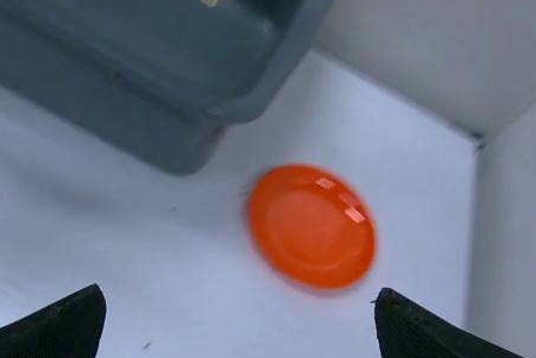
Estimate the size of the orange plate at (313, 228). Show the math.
Actual span ≈ 15.1 cm
Edge pixels: (252, 196), (373, 257)
Span in the image = √((373 − 252)² + (257 − 196)²) = 136 px
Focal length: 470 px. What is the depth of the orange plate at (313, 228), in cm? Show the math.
Depth = focal length × actual span ÷ span in the image = 470 × 15.1 ÷ 136 = 52.2 cm
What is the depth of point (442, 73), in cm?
67.0
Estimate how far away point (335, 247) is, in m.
0.516
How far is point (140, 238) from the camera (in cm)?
44.2
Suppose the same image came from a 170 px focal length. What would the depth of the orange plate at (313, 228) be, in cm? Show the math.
Depth = focal length × actual span ÷ span in the image = 170 × 15.1 ÷ 136 = 18.9 cm
